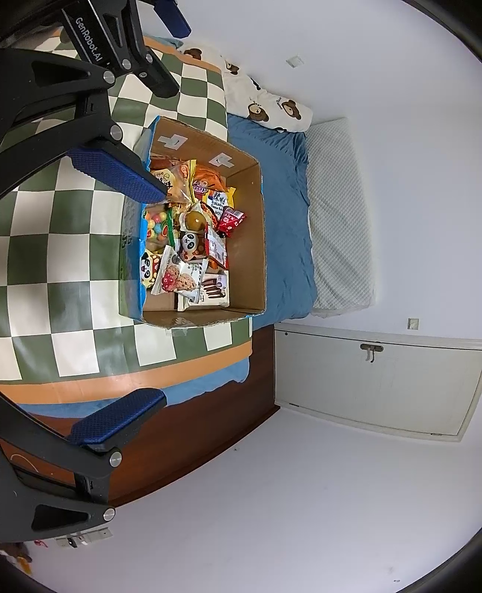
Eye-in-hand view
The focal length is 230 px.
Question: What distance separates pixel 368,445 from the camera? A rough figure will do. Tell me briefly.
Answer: Seen from the camera, pixel 368,445 lies at a depth of 129 cm.

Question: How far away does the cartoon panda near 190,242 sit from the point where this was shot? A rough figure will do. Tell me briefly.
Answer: The cartoon panda near 190,242 lies at roughly 40 cm from the camera.

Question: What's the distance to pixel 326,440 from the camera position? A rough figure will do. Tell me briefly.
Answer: Pixel 326,440 lies at roughly 150 cm from the camera.

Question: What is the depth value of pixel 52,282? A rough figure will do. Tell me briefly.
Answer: Seen from the camera, pixel 52,282 lies at a depth of 27 cm.

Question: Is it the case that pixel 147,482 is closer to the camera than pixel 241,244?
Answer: No

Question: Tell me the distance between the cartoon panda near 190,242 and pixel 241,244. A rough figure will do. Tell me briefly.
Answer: Going straight from the cartoon panda near 190,242 to pixel 241,244 covers 12 cm.

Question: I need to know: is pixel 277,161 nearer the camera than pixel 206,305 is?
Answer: No

